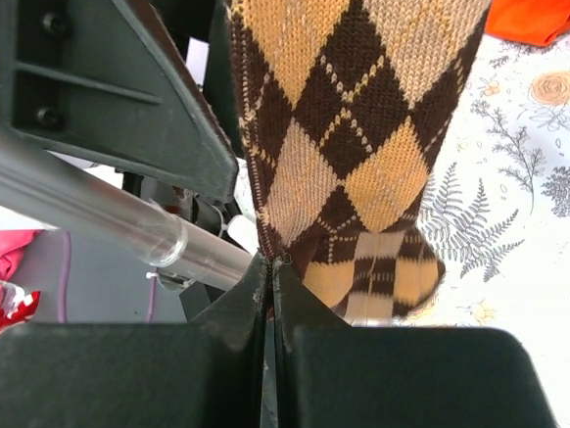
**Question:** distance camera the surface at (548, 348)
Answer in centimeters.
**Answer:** Somewhere near 29.6 cm.

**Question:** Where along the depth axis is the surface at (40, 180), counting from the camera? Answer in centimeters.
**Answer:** Estimated at 11.4 cm.

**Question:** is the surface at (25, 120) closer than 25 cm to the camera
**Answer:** Yes

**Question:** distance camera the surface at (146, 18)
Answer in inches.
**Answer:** The camera is 4.4 in from the surface at (146, 18).

